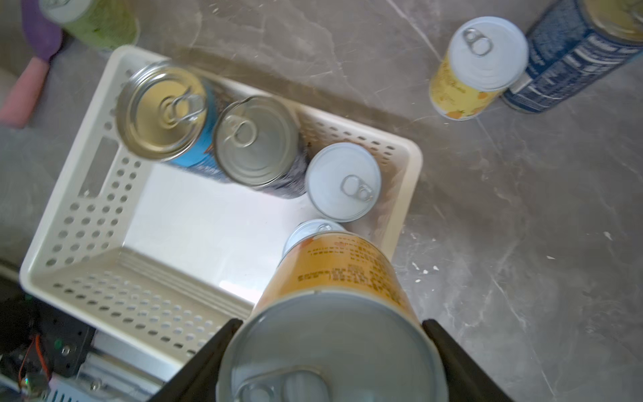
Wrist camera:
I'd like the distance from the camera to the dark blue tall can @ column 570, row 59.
203 millimetres
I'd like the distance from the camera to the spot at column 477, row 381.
63 millimetres
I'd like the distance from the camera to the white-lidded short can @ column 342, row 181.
230 millimetres
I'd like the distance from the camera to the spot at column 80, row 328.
285 millimetres
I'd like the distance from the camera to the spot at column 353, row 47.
309 millimetres
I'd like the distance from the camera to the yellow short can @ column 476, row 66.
230 millimetres
